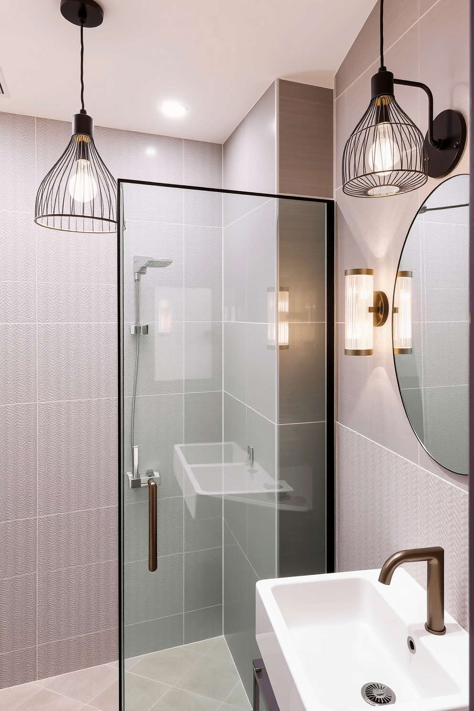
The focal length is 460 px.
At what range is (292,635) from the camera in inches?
52.9

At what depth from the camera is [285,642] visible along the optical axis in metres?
1.11

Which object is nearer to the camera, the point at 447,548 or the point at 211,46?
the point at 447,548

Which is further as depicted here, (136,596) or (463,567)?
(136,596)

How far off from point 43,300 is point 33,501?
95 cm

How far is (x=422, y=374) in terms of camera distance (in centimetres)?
130

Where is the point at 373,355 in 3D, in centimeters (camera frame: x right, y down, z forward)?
(46, 0, 156)

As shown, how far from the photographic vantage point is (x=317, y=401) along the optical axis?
1804 mm

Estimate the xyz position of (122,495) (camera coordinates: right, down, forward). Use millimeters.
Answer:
(-384, 467, 1539)

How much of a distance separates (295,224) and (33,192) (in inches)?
49.4

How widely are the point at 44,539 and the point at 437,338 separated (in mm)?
1971

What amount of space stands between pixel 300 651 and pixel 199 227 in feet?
4.35

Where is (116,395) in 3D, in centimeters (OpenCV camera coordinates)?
(-59, 20, 227)

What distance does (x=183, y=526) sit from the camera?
1.59 metres

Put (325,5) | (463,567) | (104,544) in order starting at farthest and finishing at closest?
(104,544), (325,5), (463,567)

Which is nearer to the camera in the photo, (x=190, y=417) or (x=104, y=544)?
(x=190, y=417)

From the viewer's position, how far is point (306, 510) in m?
1.79

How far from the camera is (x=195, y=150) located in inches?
92.2

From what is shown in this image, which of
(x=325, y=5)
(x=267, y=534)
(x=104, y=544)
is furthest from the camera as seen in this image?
(x=104, y=544)

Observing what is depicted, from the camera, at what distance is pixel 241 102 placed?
1950 millimetres

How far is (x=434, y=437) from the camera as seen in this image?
4.09 ft

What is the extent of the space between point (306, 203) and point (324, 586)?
52.1 inches

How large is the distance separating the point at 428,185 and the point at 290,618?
4.29 ft
